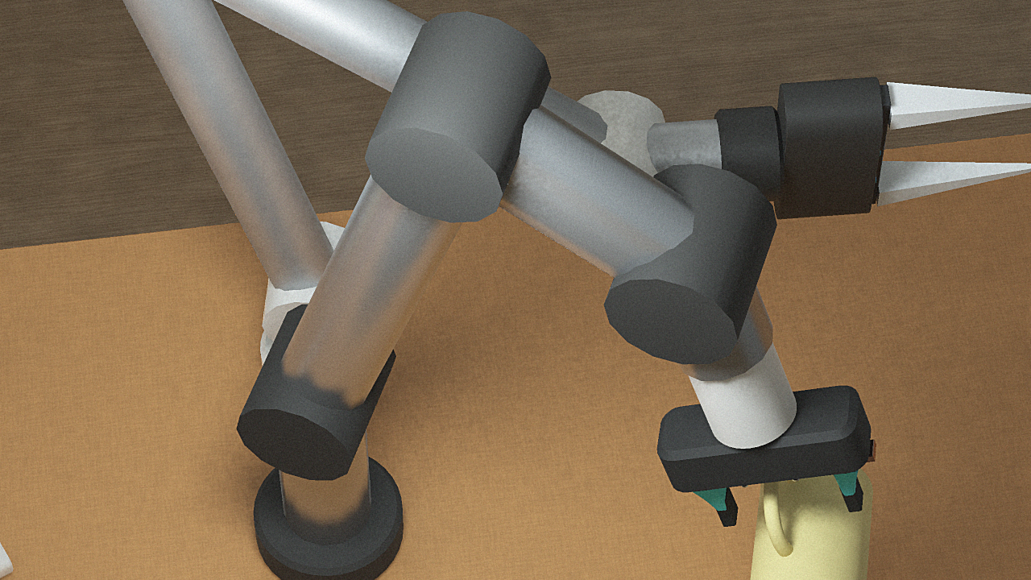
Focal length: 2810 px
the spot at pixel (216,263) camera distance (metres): 2.22
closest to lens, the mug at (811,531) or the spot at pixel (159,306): mug at (811,531)
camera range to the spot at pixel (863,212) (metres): 1.91
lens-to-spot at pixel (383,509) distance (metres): 2.05
